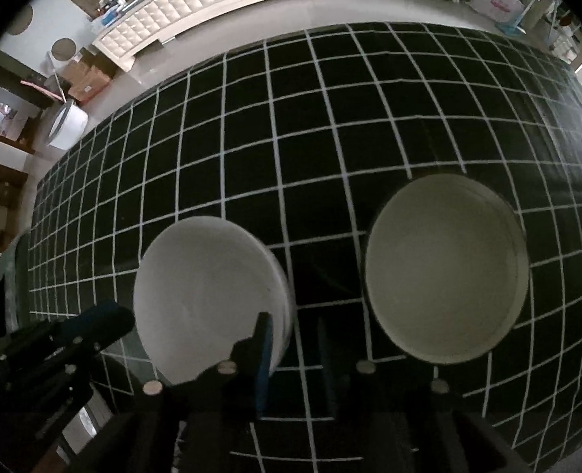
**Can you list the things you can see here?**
Two pale round dishes, a black surface with a light grid, dark gripper parts, and some clutter in the background.

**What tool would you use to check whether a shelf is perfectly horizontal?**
A spirit level

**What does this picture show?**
It shows a view from above of two pale round dishes resting on a black gridded surface, with dark gripper parts along the lower edge.

**Camera distance of pixel (307, 187)? A rough figure will do.**
about 0.19 m

**Distance of pixel (121, 217) from the lens? A rough figure will do.**
about 0.24 m

**how far behind the plain white bowl at pixel (209, 293), depth-wise, is pixel (254, 133)? A rough figure will do.**
about 0.04 m

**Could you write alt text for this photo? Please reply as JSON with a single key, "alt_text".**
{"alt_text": "Two pale round dishes on a black surface with a light grid pattern, seen from above with dark gripper parts in the foreground."}

